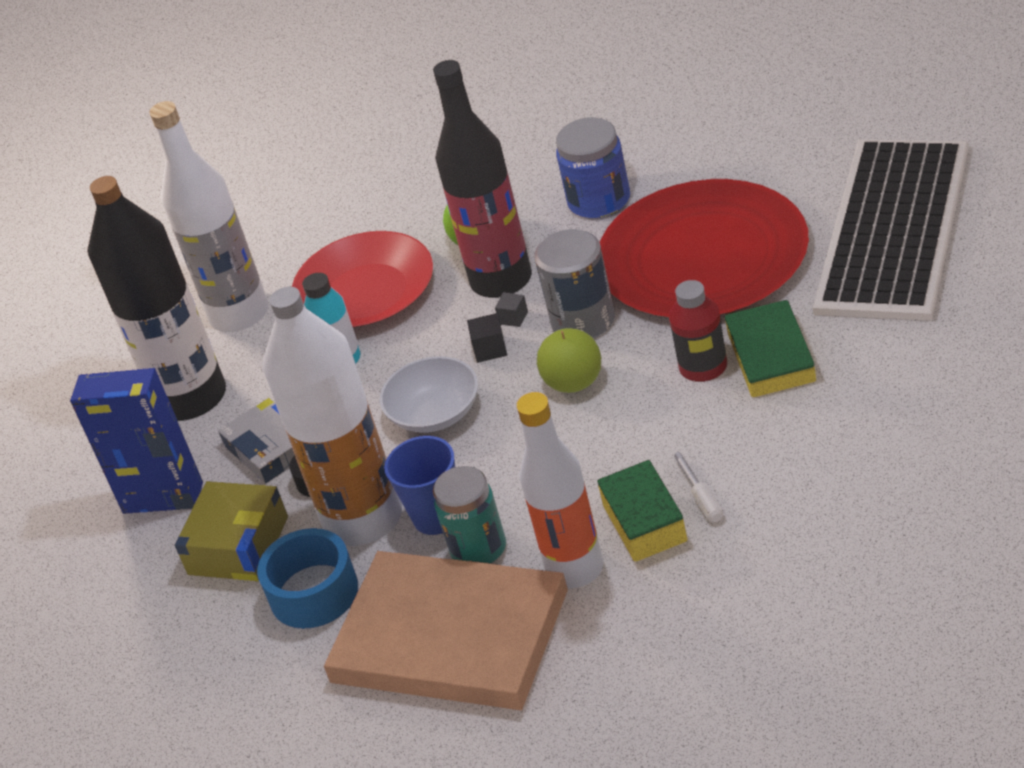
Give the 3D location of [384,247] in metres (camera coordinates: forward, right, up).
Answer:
(2.512, -0.154, 0.165)

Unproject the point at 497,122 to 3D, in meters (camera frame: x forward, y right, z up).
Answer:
(2.679, -0.019, 0.337)

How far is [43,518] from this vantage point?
90.59 inches

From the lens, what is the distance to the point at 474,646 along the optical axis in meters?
2.010

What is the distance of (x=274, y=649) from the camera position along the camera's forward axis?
2.094 metres

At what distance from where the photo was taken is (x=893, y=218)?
2.370m

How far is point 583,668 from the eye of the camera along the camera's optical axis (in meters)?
2.000

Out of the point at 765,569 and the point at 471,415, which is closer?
the point at 765,569

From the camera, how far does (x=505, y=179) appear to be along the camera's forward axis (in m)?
2.337

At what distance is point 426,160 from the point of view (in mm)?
2649

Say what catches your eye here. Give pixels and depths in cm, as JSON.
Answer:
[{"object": "block", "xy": [511, 309], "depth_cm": 236.4}]

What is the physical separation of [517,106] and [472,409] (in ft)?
1.839

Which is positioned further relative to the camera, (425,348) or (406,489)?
(425,348)

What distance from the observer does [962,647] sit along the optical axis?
1.931 meters

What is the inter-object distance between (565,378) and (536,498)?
277 mm

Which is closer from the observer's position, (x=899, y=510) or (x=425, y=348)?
(x=899, y=510)

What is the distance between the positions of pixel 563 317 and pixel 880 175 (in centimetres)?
42.4

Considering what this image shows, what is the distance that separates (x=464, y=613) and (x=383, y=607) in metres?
0.086
